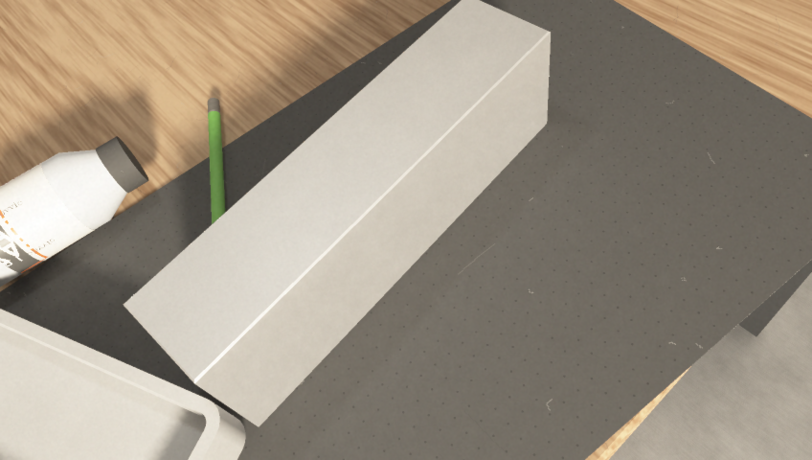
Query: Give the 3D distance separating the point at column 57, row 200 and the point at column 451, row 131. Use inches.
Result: 8 inches
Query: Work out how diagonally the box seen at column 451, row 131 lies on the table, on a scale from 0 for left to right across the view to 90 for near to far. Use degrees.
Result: 47°
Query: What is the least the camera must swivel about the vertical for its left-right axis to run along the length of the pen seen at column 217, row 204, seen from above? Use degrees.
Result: 78°
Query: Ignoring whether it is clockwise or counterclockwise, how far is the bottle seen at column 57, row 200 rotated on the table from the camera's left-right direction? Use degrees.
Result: 34°
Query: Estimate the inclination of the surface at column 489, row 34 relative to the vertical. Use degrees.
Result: 90°
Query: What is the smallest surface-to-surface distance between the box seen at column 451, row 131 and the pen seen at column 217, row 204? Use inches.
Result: 1 inch
